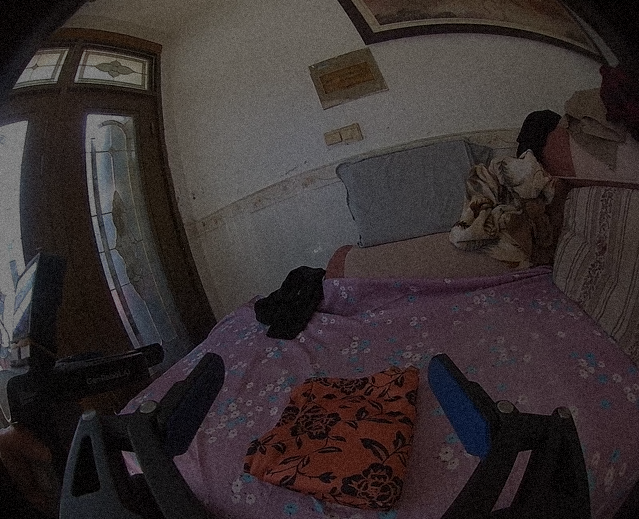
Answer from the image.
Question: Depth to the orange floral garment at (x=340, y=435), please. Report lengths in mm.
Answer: 306 millimeters

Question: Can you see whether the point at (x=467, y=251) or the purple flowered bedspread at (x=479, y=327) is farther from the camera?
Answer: The point at (x=467, y=251)

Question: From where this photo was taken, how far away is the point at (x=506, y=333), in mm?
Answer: 469 millimeters

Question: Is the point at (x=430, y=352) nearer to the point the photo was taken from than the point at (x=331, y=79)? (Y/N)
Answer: Y

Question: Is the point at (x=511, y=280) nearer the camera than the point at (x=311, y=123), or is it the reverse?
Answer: The point at (x=511, y=280)

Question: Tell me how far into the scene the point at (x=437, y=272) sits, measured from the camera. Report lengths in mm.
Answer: 754 millimeters

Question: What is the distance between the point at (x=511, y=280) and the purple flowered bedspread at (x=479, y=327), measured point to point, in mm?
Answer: 261 millimeters

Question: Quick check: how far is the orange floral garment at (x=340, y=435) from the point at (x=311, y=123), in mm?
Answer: 1224 millimeters

